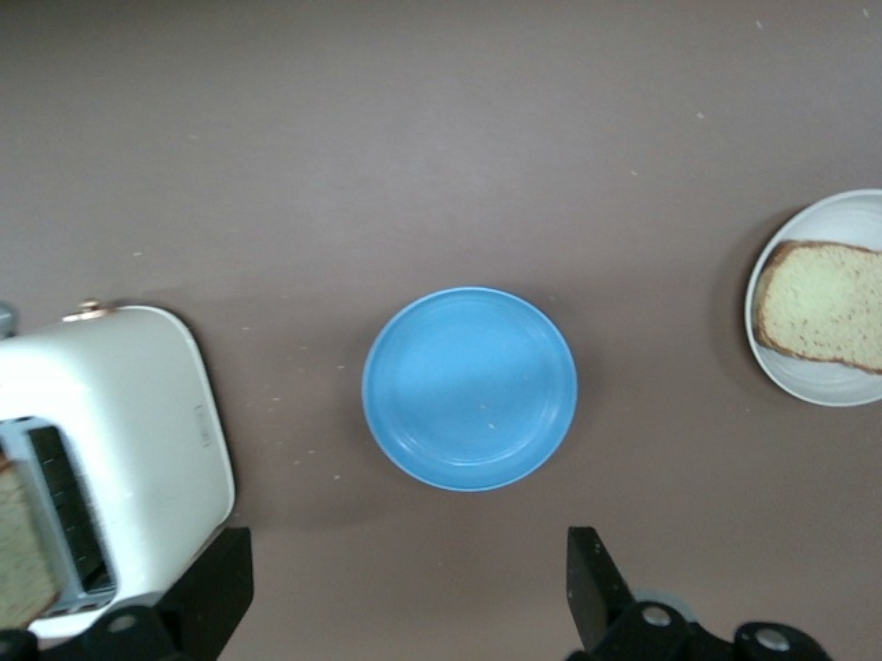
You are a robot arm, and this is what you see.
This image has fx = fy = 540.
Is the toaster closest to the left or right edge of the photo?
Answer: Left
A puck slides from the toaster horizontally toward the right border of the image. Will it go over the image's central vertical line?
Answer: Yes
